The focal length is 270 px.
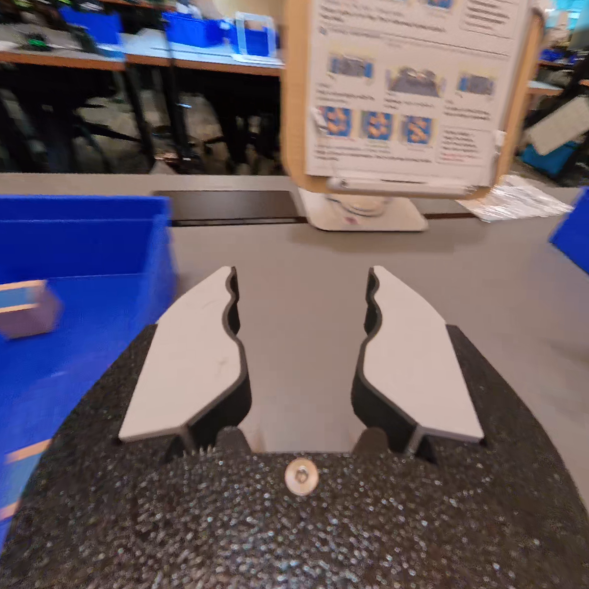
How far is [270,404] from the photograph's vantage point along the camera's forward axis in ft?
0.865

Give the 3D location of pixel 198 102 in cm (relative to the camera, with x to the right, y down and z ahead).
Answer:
(-111.1, -223.7, 316.5)

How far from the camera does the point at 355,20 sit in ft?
1.012

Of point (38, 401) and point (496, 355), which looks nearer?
point (38, 401)

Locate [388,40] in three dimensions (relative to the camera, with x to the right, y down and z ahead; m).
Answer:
(0.114, -0.308, 0.320)

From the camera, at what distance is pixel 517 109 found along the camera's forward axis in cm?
37.1

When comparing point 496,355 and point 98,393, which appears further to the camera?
point 496,355

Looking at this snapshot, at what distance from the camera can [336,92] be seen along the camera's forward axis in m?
0.331

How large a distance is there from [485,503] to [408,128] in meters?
0.424

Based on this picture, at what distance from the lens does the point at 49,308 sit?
0.291 metres

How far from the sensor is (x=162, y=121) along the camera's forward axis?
2564 mm

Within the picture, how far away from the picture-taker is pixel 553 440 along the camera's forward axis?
261 mm

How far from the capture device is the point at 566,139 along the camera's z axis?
2.443 metres

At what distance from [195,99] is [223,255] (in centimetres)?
375.7

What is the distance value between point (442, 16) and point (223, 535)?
504 millimetres

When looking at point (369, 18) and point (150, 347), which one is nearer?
point (150, 347)

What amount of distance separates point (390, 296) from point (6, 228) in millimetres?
390

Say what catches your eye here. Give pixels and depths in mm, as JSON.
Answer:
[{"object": "black inset strip", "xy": [225, 204], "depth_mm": 487}, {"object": "wooden cube", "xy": [22, 307], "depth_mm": 262}, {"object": "blue bin", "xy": [84, 247], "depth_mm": 320}]
